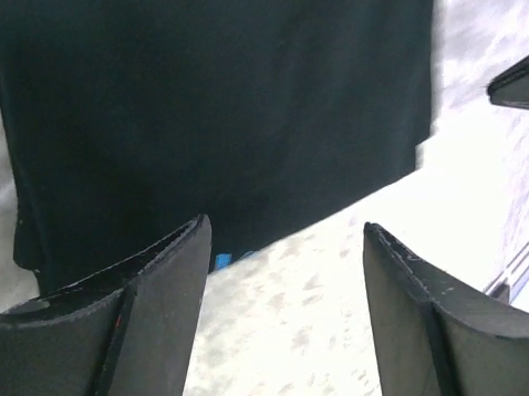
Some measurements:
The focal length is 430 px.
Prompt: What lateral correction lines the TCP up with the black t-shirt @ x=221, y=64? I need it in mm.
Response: left 34

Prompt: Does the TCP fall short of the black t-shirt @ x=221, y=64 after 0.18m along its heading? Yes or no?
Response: no

